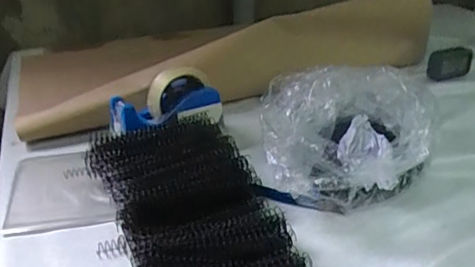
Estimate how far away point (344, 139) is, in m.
0.53
